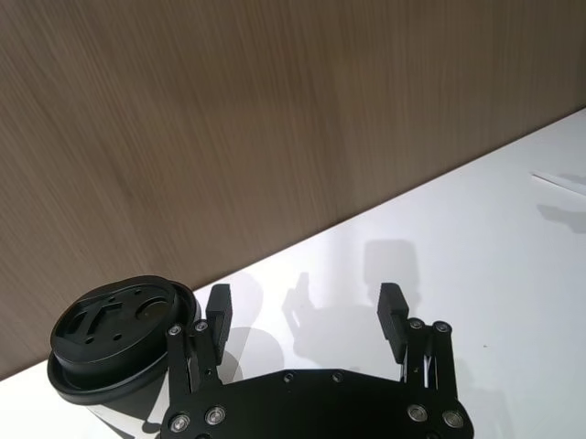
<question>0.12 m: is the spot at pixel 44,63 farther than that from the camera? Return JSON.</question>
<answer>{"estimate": true}</answer>
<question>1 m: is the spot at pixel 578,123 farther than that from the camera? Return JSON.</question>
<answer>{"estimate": false}</answer>
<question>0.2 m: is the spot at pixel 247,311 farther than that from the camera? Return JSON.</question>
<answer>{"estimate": true}</answer>
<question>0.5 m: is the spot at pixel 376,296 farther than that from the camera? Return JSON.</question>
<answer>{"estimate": false}</answer>
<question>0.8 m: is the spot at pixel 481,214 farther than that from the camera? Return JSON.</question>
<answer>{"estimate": false}</answer>
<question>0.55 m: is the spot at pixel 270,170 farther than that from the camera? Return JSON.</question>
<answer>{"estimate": false}</answer>
